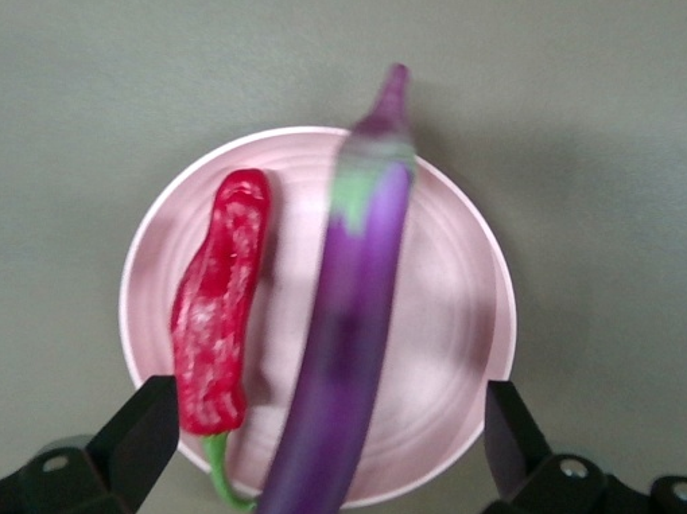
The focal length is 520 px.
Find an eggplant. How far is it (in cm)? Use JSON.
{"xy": [349, 330], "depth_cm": 22.7}
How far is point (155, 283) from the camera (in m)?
0.276
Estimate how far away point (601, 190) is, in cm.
26.9
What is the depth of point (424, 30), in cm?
26.5
